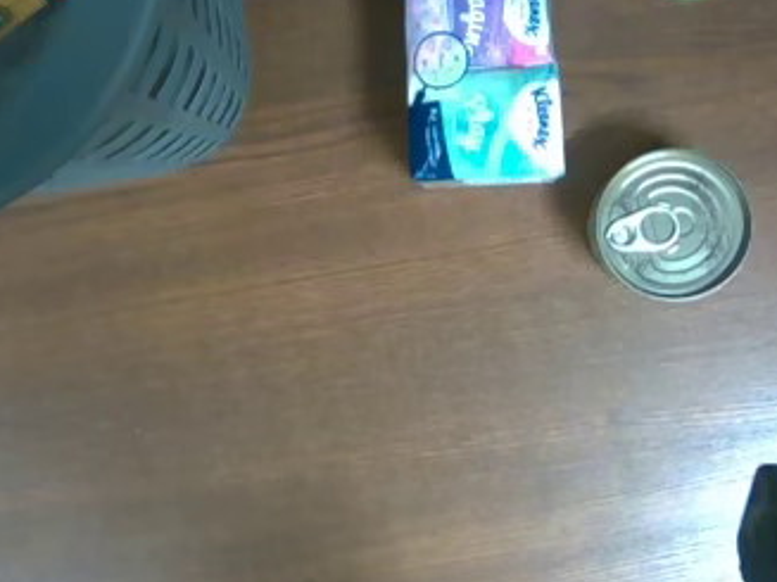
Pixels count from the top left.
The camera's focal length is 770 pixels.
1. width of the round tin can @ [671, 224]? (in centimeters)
7.5 cm
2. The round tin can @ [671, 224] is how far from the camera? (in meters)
0.385 m
